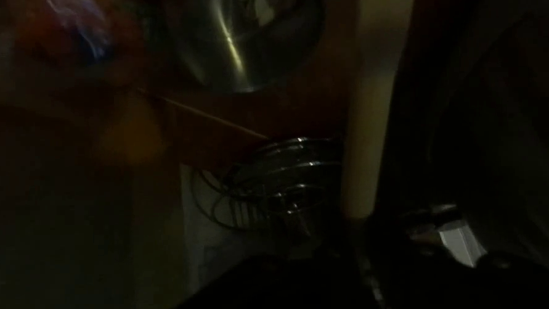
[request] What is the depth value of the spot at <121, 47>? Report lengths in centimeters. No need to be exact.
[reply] 28 cm
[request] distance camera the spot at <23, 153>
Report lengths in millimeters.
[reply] 265 mm
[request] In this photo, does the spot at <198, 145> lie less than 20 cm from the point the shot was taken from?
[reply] no
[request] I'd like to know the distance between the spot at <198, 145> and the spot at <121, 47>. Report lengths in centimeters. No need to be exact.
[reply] 17 cm
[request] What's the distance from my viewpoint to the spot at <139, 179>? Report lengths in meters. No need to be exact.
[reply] 0.32 m
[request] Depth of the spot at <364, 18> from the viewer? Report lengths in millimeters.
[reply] 123 mm
